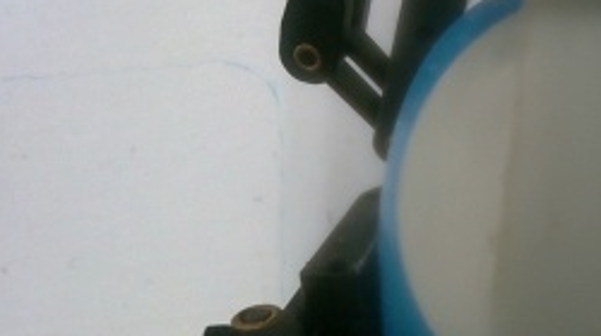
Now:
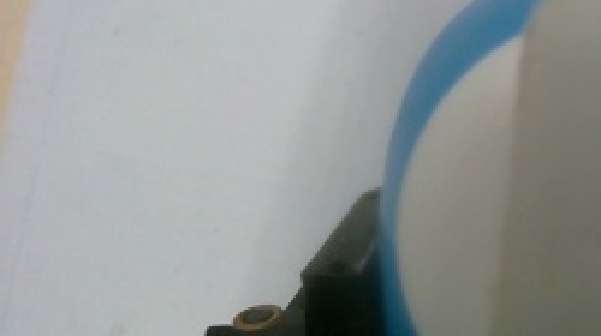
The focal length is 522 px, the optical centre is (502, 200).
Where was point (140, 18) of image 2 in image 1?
[25, 256]
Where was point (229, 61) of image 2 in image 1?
[130, 273]
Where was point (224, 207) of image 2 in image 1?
out of view
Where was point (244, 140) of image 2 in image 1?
out of view
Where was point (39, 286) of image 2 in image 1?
out of view
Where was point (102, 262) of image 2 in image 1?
out of view
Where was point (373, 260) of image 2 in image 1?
on the gripper
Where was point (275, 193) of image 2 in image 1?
out of view
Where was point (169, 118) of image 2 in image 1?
out of view
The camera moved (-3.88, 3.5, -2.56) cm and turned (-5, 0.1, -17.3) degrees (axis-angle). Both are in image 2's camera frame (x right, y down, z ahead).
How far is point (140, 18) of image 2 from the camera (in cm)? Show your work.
Match in image 1: (25, 256)
Lens distortion: small
Without the rotation = (25, 256) rotated by (5, -0.1, 17.3) degrees = (32, 66)
Parallax in x = 32 - 140 = -108 px
Pixels from centre = 32 - 502 = -470 px
Depth = (focal length * move right - pixels from centre * move ahead) / parallax = (522 * (-3.88) - (-470) * (-2.56)) / (-108) = (-2025.36 - 1203.2) / (-108) = -3228.56 / (-108) = 29.9 cm
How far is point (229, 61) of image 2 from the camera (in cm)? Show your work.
Match in image 1: (130, 273)
Lens distortion: small
Without the rotation = (130, 273) rotated by (5, -0.1, 17.3) degrees = (130, 114)
Parallax in x = 130 - 229 = -99 px
Pixels from centre = 130 - 502 = -372 px
Depth = (focal length * move right - pixels from centre * move ahead) / parallax = (522 * (-3.88) - (-372) * (-2.56)) / (-99) = (-2025.36 - 952.32) / (-99) = -2977.68 / (-99) = 30.1 cm
